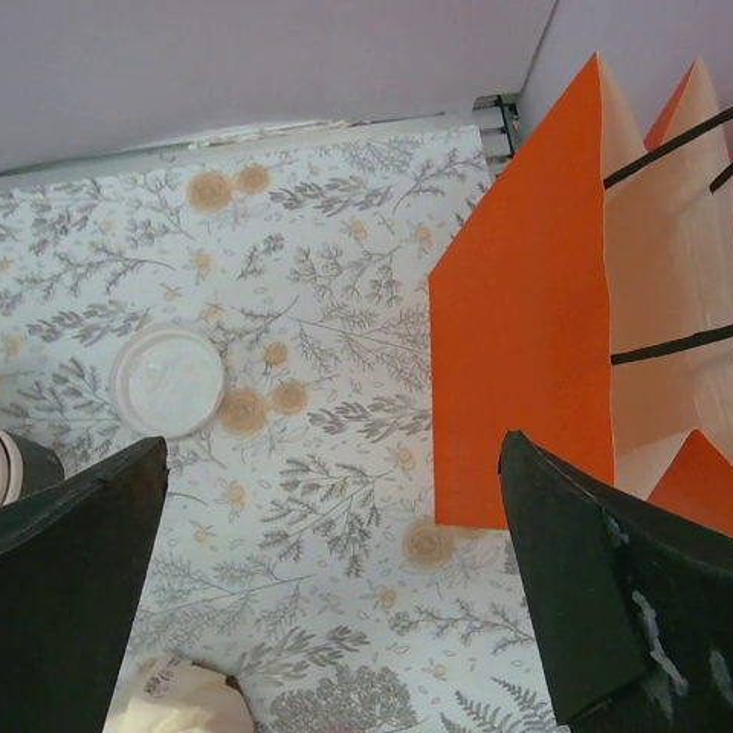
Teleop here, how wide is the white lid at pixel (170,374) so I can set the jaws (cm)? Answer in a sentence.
Width-wise, the white lid at pixel (170,374) comes in at 9.1 cm.
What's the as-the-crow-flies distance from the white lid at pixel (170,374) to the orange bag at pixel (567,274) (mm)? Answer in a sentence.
The distance from the white lid at pixel (170,374) to the orange bag at pixel (567,274) is 330 mm.
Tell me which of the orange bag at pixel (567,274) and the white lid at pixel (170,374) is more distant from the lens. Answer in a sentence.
Comparing the orange bag at pixel (567,274) with the white lid at pixel (170,374), the object at greater depth is the white lid.
